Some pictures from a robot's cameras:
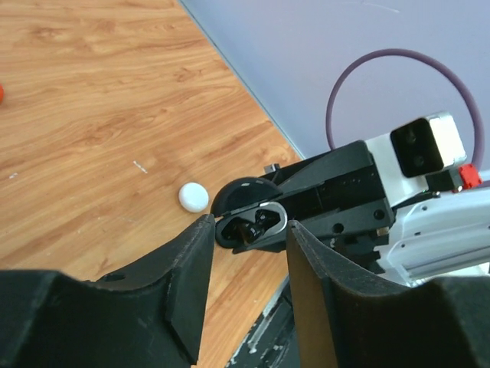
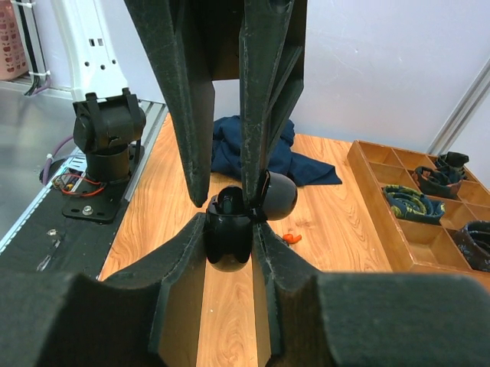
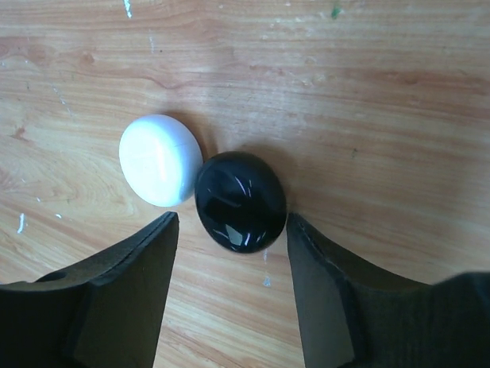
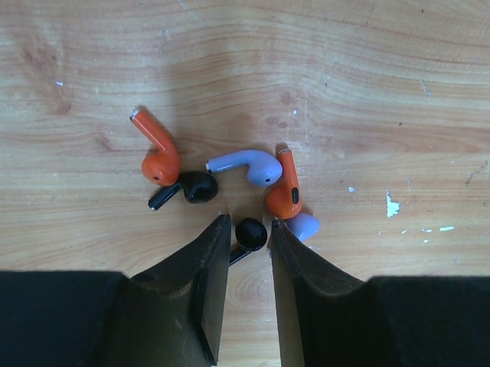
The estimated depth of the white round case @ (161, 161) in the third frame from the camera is 15.0 centimeters.
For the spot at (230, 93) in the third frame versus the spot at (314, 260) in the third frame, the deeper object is the spot at (230, 93) in the third frame.
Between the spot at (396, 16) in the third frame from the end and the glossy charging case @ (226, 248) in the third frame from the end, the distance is 71.0 centimeters.
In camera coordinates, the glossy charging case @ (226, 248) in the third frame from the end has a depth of 12.2 centimeters.
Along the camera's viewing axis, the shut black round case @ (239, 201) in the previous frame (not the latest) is 13.3 centimeters out.
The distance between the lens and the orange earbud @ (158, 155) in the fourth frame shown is 12.2 centimeters.
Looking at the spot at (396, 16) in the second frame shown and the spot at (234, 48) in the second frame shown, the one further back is the spot at (396, 16) in the second frame shown.
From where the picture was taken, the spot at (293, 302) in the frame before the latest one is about 17.0 centimeters away.
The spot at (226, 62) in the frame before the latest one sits 14.0 centimeters from the camera.
